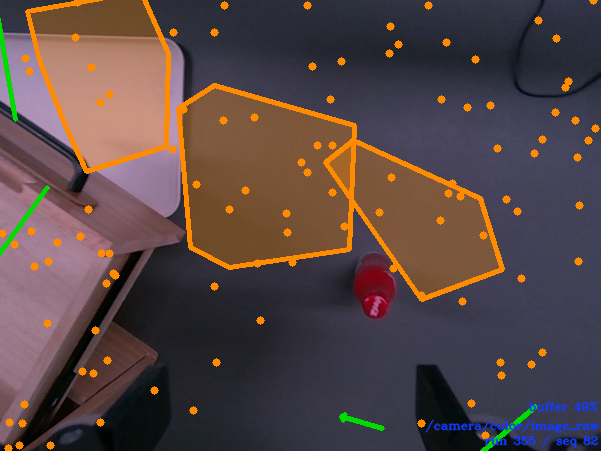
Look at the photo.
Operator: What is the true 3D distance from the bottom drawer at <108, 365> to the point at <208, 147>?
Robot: approx. 347 millimeters
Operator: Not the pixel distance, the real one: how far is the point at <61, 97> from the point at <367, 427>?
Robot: approx. 708 millimeters
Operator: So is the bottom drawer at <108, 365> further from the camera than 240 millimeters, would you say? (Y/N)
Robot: Y
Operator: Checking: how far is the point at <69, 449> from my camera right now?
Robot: approx. 96 millimeters
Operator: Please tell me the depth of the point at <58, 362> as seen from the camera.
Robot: approx. 420 millimeters
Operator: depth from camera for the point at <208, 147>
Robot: approx. 640 millimeters
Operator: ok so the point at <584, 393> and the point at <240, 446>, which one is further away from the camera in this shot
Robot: the point at <240, 446>
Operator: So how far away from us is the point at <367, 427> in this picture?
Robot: approx. 655 millimeters
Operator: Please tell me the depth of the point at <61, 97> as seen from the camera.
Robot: approx. 666 millimeters
